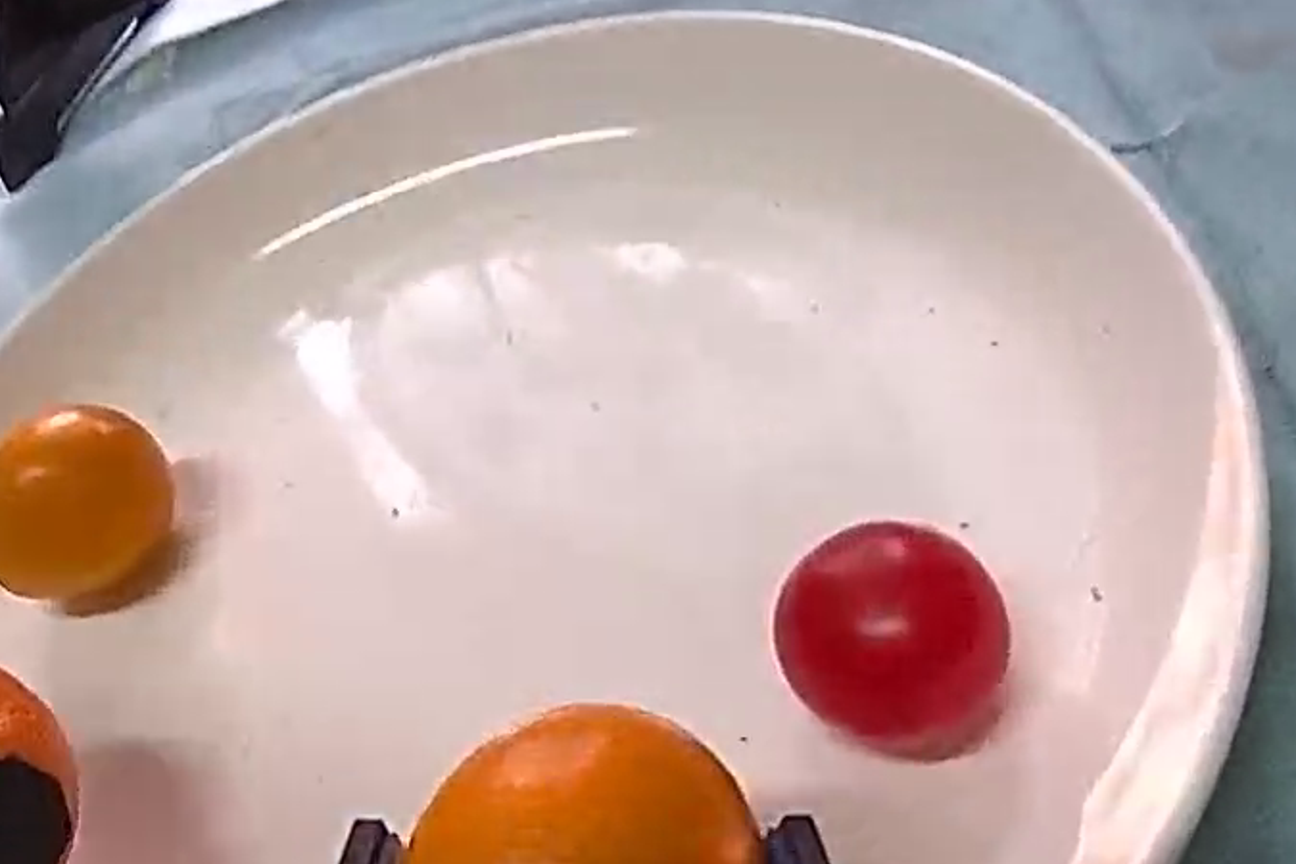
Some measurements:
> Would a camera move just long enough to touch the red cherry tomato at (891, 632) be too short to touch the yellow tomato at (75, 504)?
Yes.
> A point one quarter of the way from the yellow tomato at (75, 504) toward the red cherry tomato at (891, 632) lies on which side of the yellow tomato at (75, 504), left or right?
Right.
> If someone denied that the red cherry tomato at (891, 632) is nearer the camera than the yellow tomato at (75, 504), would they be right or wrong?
Wrong.
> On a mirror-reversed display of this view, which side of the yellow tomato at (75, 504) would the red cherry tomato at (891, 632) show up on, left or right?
Left.
